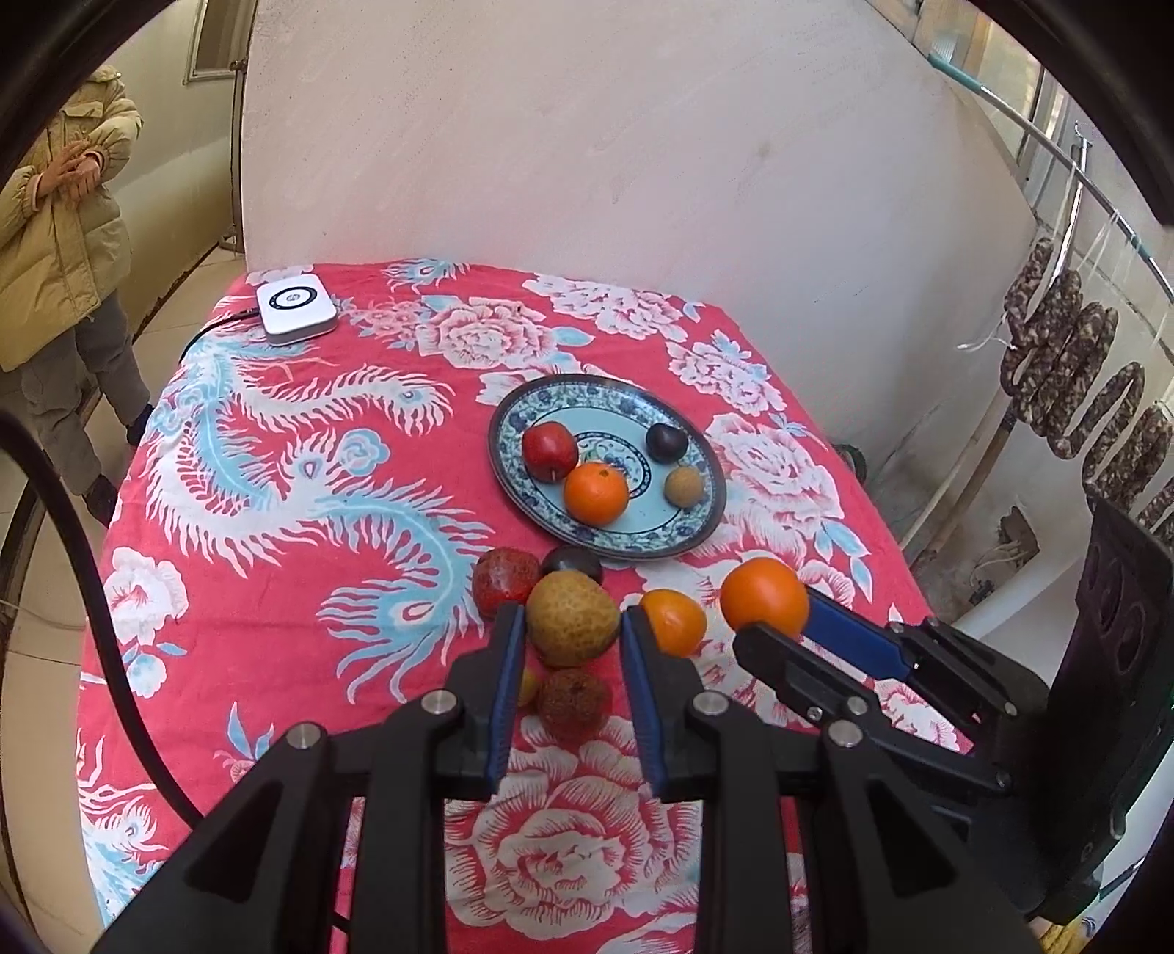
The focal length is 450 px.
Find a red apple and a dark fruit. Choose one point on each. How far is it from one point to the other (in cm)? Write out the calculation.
Red apple: at (548, 445), depth ≈ 23.5 cm
Dark fruit: at (507, 574), depth ≈ 18.3 cm
Gap in the image plane ≈ 6.1 cm
Depth gap = 23.5 - 18.3 = 5.2 cm
Total distance = √(gap in the image plane² + depth gap²) = √(6.1² + 5.2²) = 8.0 cm
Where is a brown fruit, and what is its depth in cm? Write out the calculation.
Location: (572, 617)
Edges: (545, 575), (593, 657)
Size in the image = √((593 - 545)² + (657 - 575)²) = 95 px
Actual size ≈ 2.5 cm
Distance = focal length × actual size / size in the image = 450 × 2.5 / 95 = 11.8 cm
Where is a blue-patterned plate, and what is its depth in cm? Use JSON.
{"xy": [609, 415], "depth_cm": 30.3}
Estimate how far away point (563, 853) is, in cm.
13.8
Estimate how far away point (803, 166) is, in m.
0.361
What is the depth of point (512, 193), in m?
0.355
